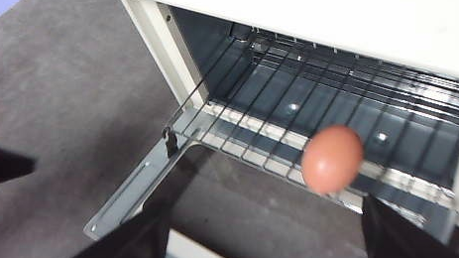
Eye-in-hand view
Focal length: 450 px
So how far away from us is the egg at x=332, y=155 in this picture? In centimetres, please.
=> 34.0 centimeters
Would a ruler show the egg at x=332, y=155 as wider than 3 centimeters?
=> yes
